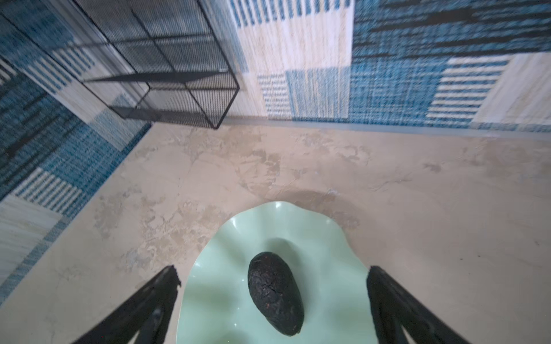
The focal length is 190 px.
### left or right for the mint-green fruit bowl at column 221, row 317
left

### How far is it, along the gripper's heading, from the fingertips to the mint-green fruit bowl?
8.6 cm

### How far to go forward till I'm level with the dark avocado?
8.1 cm

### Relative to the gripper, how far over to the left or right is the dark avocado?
right 0.4 cm

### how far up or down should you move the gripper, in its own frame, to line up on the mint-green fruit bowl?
down 19.2 cm

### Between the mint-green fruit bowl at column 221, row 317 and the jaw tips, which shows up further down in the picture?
the mint-green fruit bowl at column 221, row 317

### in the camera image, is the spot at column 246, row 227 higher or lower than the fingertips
higher

